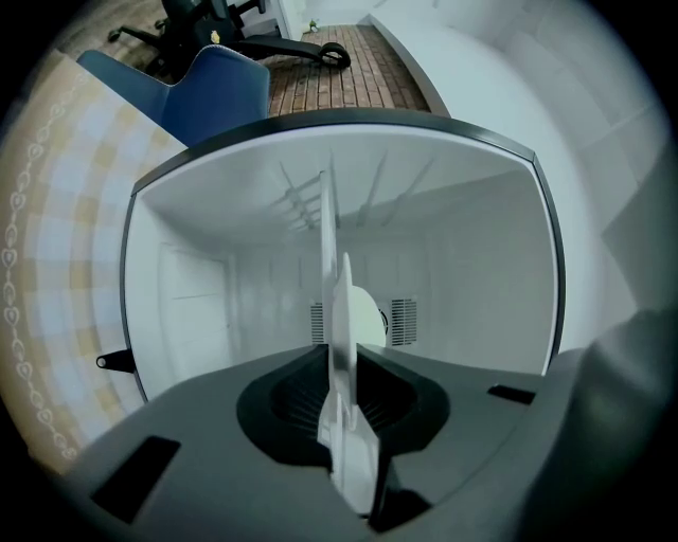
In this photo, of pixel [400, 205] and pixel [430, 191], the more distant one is pixel [400, 205].
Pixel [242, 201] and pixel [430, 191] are 20.3 cm apart.
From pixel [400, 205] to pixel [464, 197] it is 7.6 cm.
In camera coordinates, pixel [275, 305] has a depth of 27.5 cm.
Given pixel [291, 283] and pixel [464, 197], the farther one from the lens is pixel [291, 283].
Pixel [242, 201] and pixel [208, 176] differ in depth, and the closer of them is pixel [208, 176].
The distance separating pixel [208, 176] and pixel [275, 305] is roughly 22.6 cm.
